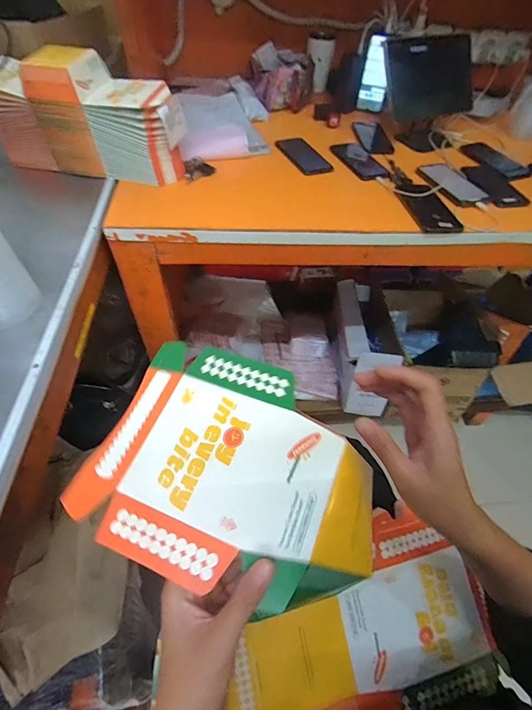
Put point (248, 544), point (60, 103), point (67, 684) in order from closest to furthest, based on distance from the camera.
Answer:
point (248, 544) → point (67, 684) → point (60, 103)

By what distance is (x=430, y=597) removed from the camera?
0.385 m

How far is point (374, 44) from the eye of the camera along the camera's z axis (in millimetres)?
923

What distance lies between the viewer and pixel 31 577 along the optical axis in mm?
533

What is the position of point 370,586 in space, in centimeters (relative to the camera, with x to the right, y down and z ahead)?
(11.1, 24.6, 37.9)

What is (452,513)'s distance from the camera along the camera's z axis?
0.861 ft

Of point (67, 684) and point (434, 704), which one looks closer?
point (434, 704)

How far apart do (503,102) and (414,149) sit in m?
0.436

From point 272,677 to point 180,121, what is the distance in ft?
2.709

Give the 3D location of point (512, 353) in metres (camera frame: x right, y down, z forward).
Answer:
(0.798, -0.006, 1.142)

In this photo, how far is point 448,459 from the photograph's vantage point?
262 millimetres

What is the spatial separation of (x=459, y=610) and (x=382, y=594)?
89mm

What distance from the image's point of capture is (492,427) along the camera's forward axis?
128.0 cm

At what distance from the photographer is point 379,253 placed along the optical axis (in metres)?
0.680

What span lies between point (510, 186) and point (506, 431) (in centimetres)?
88.2

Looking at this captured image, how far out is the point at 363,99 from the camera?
999 mm

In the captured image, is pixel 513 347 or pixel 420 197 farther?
pixel 513 347

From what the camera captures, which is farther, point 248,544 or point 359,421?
point 359,421

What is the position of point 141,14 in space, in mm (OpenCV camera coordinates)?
(-338, -926, 945)

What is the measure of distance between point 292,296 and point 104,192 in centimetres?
109.7

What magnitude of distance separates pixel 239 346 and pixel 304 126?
691 mm

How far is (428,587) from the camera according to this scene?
1.270ft

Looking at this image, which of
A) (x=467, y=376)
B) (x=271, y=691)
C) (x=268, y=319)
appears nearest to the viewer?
(x=271, y=691)
